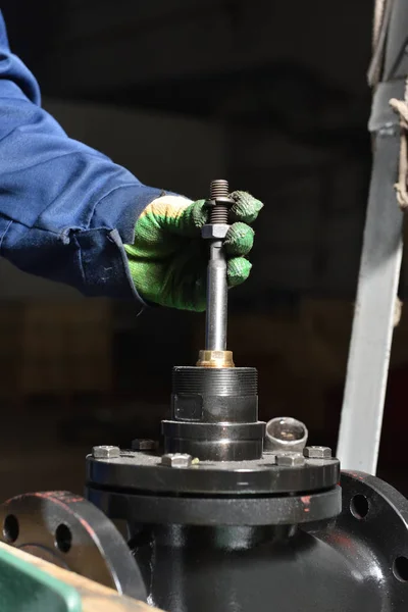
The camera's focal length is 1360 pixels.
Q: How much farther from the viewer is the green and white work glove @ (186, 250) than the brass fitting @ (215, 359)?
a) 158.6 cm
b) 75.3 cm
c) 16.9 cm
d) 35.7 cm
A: c
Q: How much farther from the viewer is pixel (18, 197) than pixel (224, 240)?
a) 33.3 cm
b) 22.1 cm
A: b
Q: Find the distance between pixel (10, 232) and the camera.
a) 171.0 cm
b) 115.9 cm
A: b
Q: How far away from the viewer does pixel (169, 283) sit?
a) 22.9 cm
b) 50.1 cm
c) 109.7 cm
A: c
